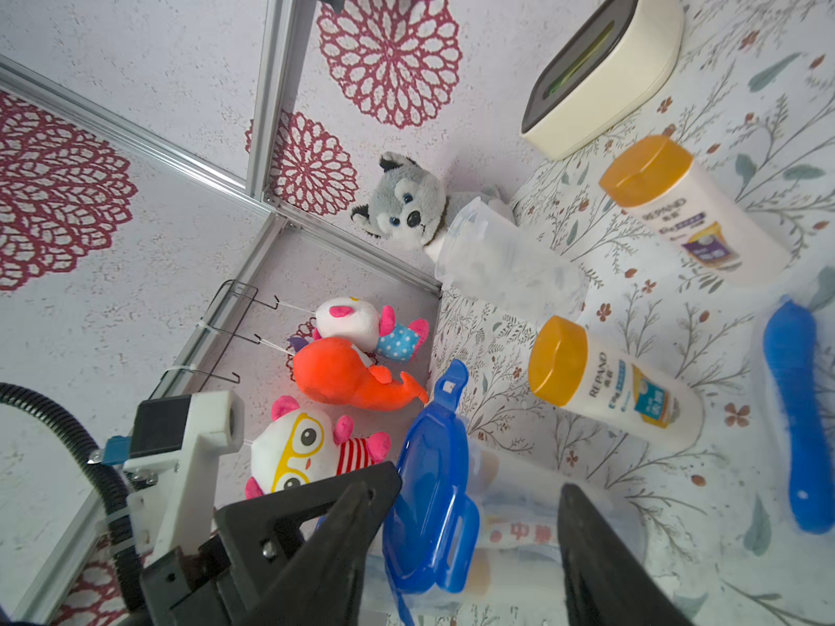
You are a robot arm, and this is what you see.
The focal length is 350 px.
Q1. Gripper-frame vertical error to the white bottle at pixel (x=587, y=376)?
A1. down 2.3 centimetres

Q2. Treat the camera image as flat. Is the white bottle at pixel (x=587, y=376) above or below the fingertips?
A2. above

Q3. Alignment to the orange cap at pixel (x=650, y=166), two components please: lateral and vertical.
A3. right 9.0 centimetres, up 6.9 centimetres

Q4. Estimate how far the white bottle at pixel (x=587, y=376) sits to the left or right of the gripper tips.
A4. right 6.3 centimetres

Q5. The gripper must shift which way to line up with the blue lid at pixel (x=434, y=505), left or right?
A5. left

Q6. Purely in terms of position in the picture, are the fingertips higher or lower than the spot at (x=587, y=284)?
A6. lower

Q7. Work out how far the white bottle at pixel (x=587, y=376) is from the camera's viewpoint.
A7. 18.1 centimetres

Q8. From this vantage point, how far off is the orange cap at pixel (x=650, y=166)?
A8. 17.1 centimetres

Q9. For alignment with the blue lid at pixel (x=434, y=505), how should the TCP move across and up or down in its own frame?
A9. left 1.4 centimetres, down 6.2 centimetres

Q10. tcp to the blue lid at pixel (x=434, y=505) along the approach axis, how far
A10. 4.4 centimetres

